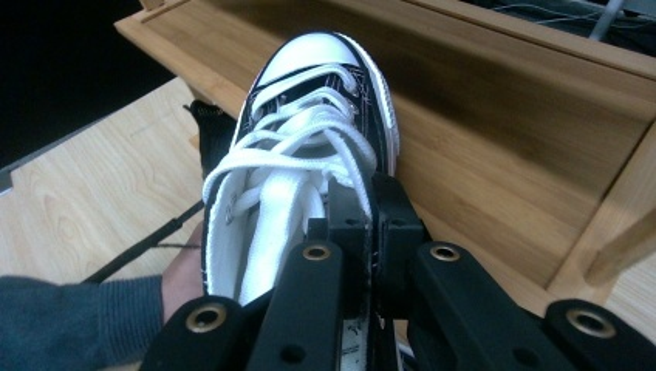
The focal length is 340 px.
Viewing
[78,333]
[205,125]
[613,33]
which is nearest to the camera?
[78,333]

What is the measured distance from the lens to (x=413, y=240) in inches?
3.18

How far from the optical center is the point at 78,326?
25.9 centimetres

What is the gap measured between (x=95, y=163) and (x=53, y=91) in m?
0.155

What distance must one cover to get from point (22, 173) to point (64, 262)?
20.8cm

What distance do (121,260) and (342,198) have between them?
0.931ft

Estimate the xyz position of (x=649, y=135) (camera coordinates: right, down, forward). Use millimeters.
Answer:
(192, -30, 199)

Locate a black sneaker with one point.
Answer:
[310, 132]

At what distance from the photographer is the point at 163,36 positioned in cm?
33.5

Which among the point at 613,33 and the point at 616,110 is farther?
the point at 613,33

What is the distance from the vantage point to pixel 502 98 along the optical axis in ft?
0.770

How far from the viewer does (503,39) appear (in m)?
0.274

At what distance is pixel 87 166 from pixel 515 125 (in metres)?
0.567

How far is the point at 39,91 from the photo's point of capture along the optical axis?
0.534 meters

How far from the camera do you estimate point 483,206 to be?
7.31 inches

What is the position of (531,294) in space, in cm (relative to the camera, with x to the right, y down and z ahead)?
(9.3, 4.9, 15.2)

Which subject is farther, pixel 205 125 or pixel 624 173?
pixel 205 125

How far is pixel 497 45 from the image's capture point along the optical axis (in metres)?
0.270
